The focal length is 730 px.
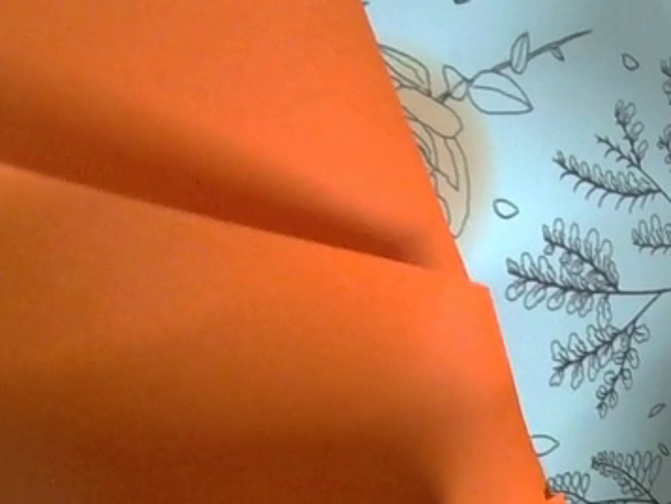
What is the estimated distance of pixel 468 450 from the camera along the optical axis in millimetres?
95

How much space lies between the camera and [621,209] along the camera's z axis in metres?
0.118

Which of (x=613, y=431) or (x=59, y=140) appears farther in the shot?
(x=613, y=431)

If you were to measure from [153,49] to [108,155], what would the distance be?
0.011m

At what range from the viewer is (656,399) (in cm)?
12.4

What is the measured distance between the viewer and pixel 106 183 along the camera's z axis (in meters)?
0.076

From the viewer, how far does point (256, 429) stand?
0.264 ft

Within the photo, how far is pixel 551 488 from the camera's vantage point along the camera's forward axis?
110 mm

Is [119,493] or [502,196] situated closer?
[119,493]

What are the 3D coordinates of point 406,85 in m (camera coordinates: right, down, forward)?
(0.009, -0.021, 0.096)

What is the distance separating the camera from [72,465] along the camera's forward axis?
0.239 ft

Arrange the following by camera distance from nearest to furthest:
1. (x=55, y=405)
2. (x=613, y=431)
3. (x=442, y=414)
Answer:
(x=55, y=405) < (x=442, y=414) < (x=613, y=431)

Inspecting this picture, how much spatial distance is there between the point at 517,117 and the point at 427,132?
0.017m

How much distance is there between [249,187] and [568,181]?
0.054m

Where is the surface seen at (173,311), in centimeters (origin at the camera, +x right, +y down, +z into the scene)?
(-1.6, 0.6, 7.5)

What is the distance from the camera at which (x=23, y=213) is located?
69mm

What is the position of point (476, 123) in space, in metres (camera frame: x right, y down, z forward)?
(0.020, -0.018, 0.102)

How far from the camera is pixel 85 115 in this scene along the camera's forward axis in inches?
2.89

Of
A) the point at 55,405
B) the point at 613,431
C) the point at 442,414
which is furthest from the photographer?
the point at 613,431

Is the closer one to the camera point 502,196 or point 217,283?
point 217,283
